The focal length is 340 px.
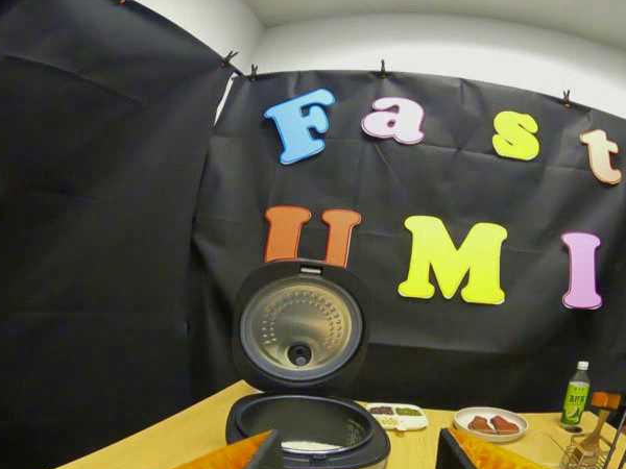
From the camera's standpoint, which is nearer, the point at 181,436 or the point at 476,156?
the point at 181,436

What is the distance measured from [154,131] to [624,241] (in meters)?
1.676

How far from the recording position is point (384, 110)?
1149mm

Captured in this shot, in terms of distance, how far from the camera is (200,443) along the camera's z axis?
0.496m

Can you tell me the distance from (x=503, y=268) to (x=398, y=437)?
0.681m

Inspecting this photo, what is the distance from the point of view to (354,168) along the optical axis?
3.674ft

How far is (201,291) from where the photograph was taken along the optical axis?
42.83 inches

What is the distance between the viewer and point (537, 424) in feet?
1.907

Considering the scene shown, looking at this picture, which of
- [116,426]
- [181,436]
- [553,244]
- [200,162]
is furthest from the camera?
[200,162]

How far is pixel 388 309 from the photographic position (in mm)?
981

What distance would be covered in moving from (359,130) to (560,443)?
1.255 metres

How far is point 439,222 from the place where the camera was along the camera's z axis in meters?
1.025

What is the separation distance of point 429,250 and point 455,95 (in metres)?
0.718

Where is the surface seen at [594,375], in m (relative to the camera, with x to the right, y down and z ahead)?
(0.938, 0.506, 0.718)

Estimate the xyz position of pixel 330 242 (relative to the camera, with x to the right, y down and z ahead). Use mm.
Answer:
(55, 28, 1064)

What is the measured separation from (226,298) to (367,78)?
1.078 metres

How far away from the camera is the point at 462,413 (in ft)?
2.240

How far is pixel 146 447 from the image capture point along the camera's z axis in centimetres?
43.3

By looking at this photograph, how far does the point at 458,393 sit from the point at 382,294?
44.3cm

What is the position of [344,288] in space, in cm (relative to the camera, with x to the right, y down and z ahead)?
(4.8, 9.2, 49.6)

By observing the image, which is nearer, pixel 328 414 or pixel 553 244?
pixel 328 414

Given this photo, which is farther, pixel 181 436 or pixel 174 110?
pixel 174 110

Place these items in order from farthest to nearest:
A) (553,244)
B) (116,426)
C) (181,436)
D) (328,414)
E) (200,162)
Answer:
(200,162) > (553,244) > (116,426) > (181,436) > (328,414)
